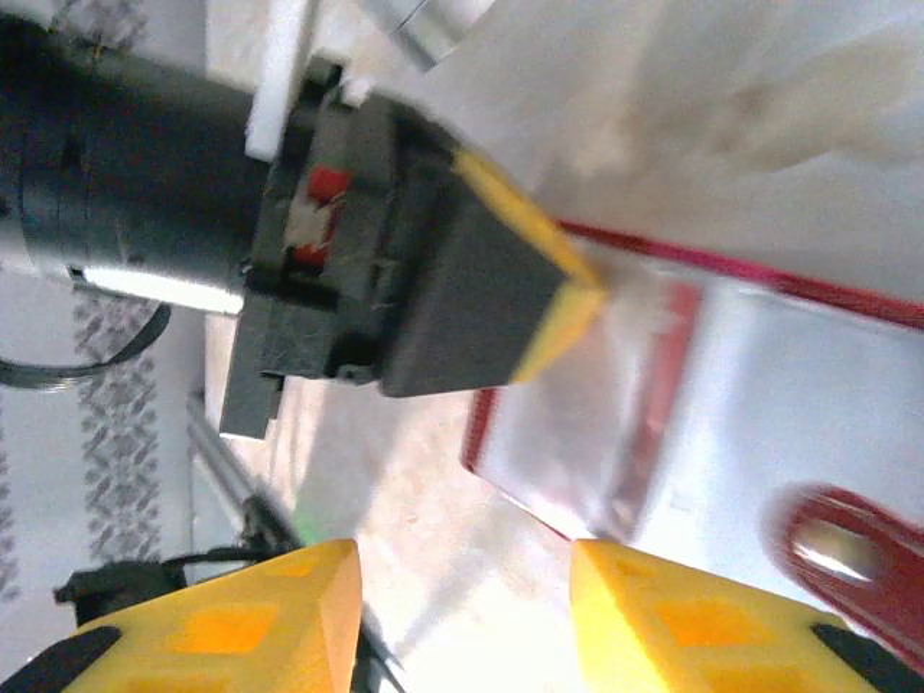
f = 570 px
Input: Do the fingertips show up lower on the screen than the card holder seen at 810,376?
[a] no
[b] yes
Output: b
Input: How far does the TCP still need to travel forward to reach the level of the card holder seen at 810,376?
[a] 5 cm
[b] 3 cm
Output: a
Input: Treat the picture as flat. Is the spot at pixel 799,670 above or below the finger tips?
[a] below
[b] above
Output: a
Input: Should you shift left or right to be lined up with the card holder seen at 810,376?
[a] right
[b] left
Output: a
